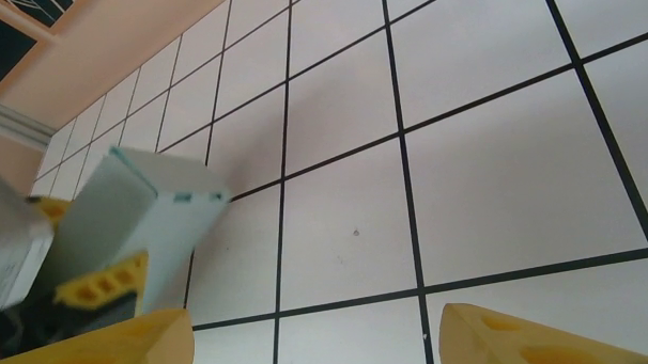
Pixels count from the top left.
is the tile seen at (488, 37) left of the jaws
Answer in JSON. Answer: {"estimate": false}
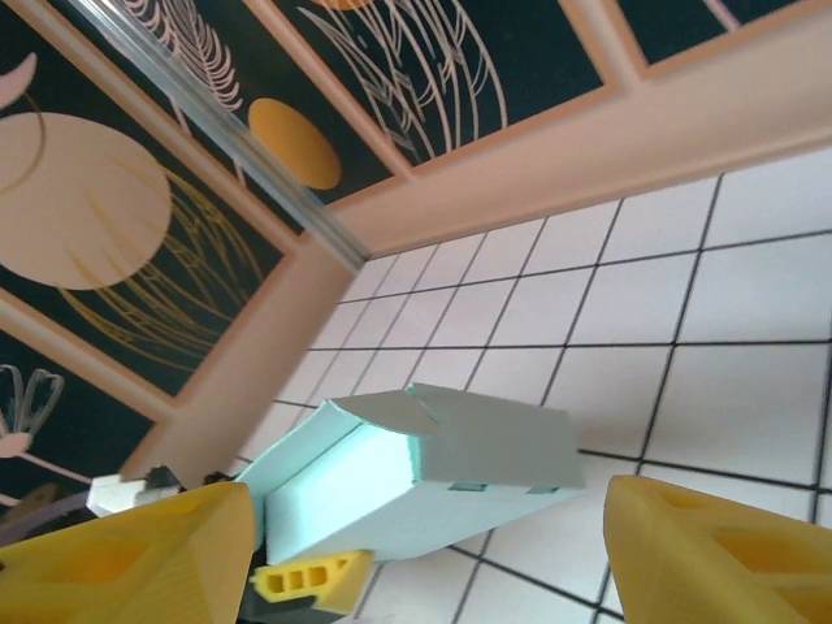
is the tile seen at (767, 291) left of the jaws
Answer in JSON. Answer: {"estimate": false}
